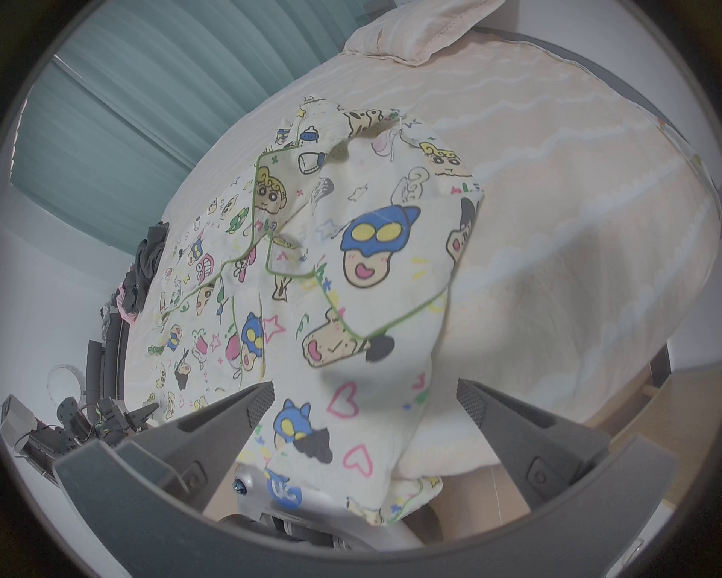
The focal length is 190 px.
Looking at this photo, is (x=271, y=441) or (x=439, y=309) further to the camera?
(x=271, y=441)

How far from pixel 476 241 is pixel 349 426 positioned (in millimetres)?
140

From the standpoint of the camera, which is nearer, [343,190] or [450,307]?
[450,307]

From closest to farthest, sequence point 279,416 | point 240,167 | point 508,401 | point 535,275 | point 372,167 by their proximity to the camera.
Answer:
point 508,401
point 535,275
point 279,416
point 372,167
point 240,167

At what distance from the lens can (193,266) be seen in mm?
287

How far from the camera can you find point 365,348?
0.105 meters

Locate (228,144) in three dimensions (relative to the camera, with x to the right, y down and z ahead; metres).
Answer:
(-0.550, -0.605, 0.599)

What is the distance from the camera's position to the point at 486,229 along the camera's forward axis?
0.112m

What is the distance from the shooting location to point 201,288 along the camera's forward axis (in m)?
0.239

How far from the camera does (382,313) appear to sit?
0.339ft

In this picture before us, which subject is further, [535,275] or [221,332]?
[221,332]

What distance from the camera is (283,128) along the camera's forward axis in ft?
0.942

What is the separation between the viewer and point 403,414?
9.8 cm

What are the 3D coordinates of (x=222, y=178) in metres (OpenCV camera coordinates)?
(-0.358, -0.288, 0.400)

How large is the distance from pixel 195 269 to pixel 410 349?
13.88 inches

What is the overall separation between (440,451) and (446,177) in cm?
18.5

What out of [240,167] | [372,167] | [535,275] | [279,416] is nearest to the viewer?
[535,275]

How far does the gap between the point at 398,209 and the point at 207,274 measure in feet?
0.926

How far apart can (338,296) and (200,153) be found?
1891 millimetres

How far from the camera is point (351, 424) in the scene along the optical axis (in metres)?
0.103

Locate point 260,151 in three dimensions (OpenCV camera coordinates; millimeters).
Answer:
(-212, -293, 333)

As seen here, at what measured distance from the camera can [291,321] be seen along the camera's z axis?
141mm

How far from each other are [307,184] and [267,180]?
0.045 m
